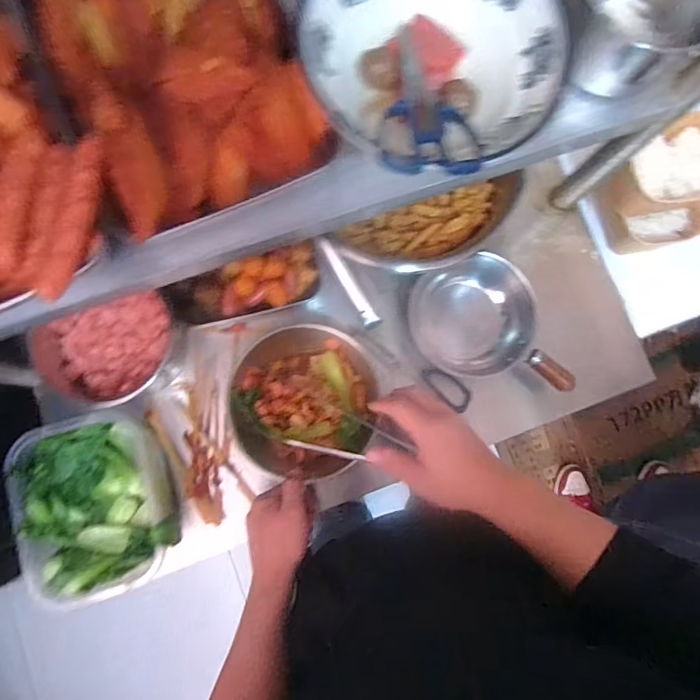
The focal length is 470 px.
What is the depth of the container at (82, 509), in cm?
55.4
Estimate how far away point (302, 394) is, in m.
0.560
